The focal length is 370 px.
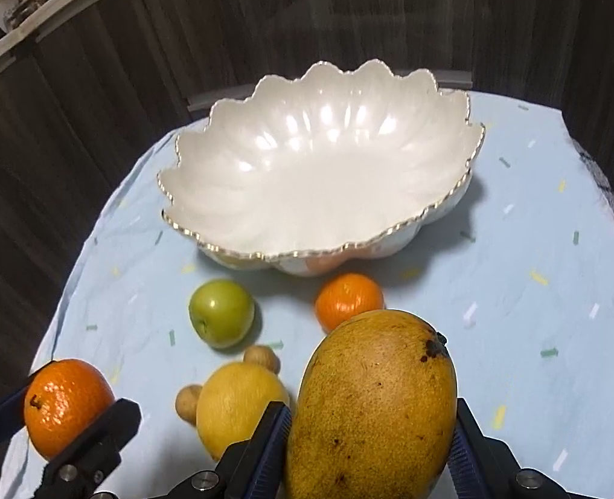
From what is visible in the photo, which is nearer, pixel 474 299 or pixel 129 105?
pixel 474 299

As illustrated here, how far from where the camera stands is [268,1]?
0.550 meters

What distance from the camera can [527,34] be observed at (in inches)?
18.73

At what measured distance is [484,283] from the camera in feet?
0.810

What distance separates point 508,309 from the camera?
0.228 meters

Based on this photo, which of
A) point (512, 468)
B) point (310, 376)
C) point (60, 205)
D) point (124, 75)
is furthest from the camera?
point (60, 205)

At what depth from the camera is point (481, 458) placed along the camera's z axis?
0.072 metres

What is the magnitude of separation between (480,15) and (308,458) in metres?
0.661

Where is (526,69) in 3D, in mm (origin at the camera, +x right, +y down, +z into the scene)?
(368, -344, 527)

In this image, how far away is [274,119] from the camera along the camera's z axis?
40.4 centimetres

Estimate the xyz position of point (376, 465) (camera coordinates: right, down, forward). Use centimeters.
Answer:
(1.6, 5.3, 8.0)

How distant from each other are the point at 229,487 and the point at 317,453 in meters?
0.027

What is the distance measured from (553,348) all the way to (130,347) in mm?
325

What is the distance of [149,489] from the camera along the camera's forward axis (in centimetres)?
20.4

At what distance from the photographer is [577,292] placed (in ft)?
0.714

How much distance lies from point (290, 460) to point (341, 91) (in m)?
0.385

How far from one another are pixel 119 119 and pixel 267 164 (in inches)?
25.18

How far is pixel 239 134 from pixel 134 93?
0.533 m

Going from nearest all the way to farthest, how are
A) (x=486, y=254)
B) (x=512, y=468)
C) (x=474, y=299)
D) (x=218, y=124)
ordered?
(x=512, y=468)
(x=474, y=299)
(x=486, y=254)
(x=218, y=124)

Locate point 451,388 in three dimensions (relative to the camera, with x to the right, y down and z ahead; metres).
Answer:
(0.039, 0.037, 0.090)

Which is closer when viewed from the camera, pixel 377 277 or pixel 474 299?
pixel 474 299

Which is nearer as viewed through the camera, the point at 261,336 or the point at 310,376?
the point at 310,376

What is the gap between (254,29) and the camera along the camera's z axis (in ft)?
1.967
